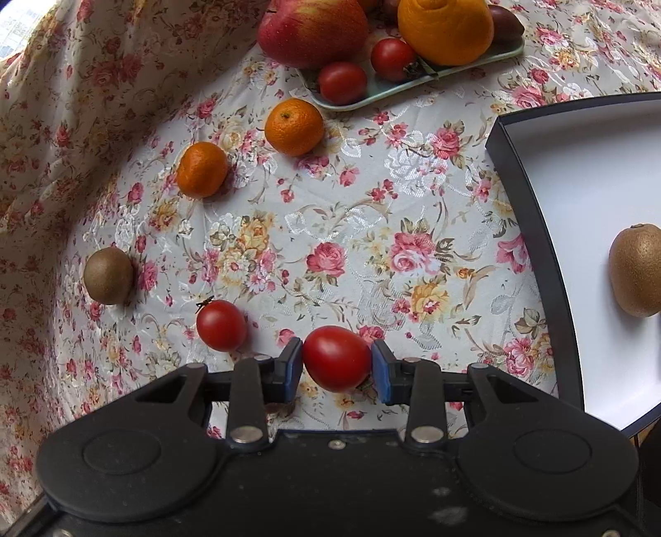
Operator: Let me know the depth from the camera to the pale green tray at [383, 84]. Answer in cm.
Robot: approx. 19.2 cm
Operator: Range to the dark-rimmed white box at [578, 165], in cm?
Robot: approx. 15.5 cm
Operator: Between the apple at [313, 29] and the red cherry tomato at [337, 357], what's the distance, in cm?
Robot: approx. 18.8 cm
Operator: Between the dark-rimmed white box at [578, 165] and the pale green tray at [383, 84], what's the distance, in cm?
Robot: approx. 15.1 cm
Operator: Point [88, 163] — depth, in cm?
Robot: approx. 24.6 cm
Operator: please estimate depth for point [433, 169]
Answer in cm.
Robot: approx. 18.4 cm
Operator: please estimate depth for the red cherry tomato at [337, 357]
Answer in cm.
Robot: approx. 12.4 cm
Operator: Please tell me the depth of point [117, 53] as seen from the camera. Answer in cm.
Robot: approx. 16.7 cm
